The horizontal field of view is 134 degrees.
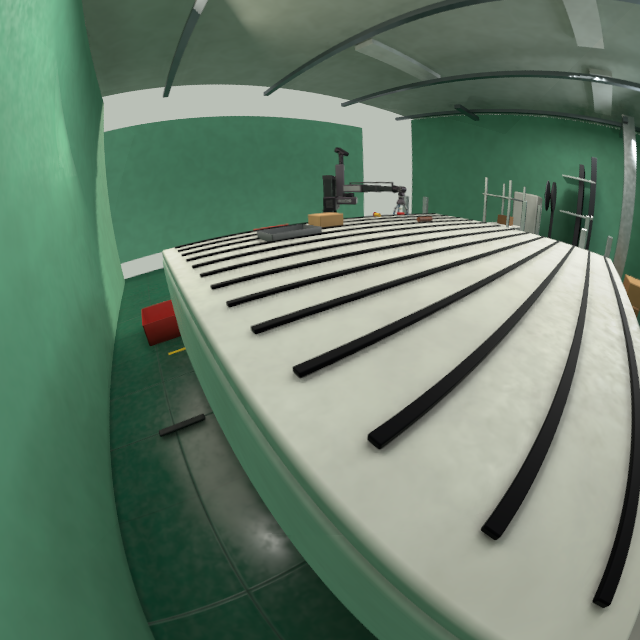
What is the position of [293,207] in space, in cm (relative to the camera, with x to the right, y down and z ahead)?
(-84.6, -359.4, 823.9)

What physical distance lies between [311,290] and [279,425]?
49.0 cm

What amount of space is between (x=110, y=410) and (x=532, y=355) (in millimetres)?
2167

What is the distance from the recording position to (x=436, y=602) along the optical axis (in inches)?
5.20

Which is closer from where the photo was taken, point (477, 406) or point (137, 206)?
point (477, 406)

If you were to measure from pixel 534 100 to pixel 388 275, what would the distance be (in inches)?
249.30

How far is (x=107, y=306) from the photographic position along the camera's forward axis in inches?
90.67

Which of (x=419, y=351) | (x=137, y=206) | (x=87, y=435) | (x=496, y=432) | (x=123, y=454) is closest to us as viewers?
(x=496, y=432)

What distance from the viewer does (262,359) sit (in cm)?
48.4

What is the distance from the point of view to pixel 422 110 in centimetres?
556.9

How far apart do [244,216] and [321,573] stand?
8.159 metres

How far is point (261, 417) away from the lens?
0.365 meters

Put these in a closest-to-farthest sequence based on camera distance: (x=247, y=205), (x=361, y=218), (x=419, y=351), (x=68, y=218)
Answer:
(x=419, y=351) < (x=68, y=218) < (x=361, y=218) < (x=247, y=205)

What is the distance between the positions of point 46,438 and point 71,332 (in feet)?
2.757

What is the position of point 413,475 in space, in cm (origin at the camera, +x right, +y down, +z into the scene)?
(10.6, 17.6, 26.4)

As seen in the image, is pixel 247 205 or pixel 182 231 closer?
pixel 182 231

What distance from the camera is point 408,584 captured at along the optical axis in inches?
6.17

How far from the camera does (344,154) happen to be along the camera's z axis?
296.0 centimetres

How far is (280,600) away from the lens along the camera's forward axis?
59.3cm

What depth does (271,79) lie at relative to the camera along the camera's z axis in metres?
3.785

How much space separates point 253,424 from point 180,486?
1.024 meters

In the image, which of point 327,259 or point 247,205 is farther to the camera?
point 247,205

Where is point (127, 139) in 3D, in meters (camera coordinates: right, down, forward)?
(-4.841, -4.540, 4.628)
